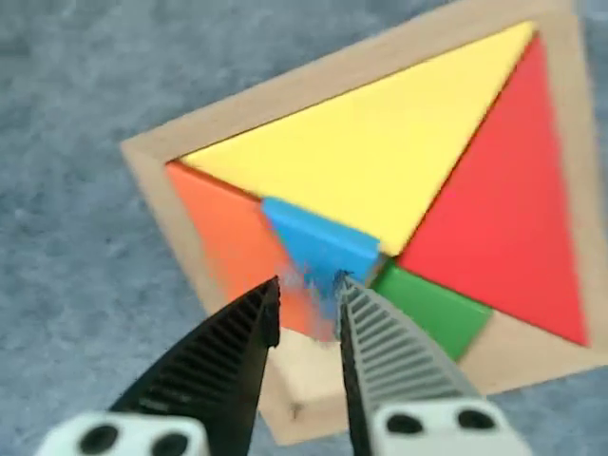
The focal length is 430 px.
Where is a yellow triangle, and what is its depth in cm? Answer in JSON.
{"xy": [364, 159], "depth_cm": 10.7}
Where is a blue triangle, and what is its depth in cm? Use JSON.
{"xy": [324, 247], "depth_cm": 11.4}
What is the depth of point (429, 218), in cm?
11.3
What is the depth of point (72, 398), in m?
0.155
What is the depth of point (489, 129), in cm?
10.4
